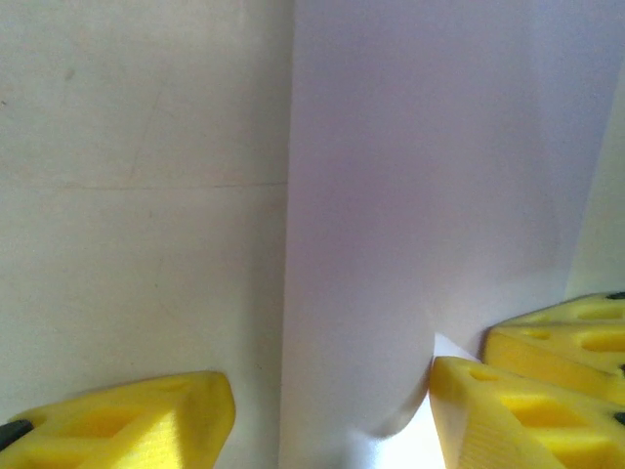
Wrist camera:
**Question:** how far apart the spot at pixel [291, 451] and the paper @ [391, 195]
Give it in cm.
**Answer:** Looks like 7.1 cm.

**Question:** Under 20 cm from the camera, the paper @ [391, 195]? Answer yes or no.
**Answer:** Yes.

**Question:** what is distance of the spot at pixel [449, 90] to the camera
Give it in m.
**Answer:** Close to 0.081 m.

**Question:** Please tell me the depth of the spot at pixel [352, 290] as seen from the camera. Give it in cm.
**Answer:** It's roughly 9.0 cm from the lens.

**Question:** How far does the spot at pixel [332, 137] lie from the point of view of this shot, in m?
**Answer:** Depth: 0.077 m.

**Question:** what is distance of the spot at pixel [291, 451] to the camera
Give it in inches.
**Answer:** Approximately 3.9 in.

